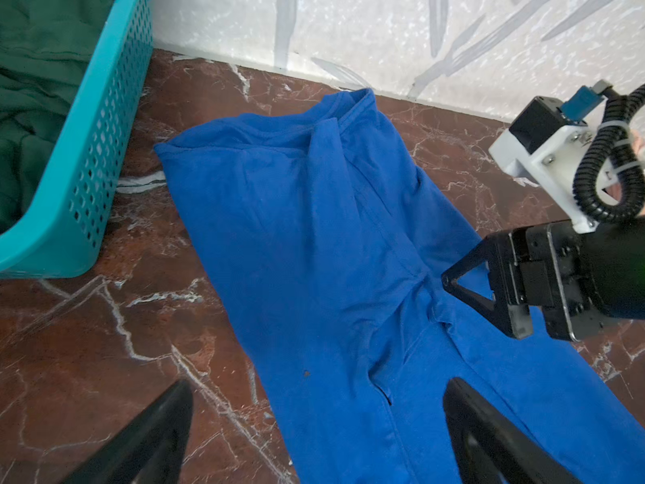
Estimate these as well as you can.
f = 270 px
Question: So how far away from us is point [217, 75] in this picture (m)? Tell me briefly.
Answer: In camera coordinates, point [217, 75] has a depth of 0.333 m.

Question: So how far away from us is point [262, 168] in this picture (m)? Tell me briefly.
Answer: In camera coordinates, point [262, 168] has a depth of 0.268 m.

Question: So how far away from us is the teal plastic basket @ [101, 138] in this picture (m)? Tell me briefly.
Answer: In camera coordinates, the teal plastic basket @ [101, 138] has a depth of 0.196 m.

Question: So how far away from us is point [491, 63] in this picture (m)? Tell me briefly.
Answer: In camera coordinates, point [491, 63] has a depth of 0.383 m.

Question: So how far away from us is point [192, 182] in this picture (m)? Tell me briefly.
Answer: In camera coordinates, point [192, 182] has a depth of 0.252 m.

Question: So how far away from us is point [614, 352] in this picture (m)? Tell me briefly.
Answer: In camera coordinates, point [614, 352] has a depth of 0.285 m.

